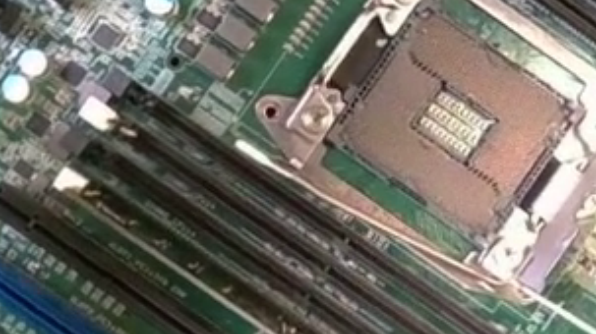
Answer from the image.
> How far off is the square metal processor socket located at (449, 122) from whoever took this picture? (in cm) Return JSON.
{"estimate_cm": 23.3}
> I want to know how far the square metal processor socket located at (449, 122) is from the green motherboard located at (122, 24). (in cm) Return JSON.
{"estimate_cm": 10.3}
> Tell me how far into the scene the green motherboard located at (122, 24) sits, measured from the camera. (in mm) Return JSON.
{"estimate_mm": 234}
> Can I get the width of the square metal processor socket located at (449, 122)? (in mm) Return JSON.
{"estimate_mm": 58}
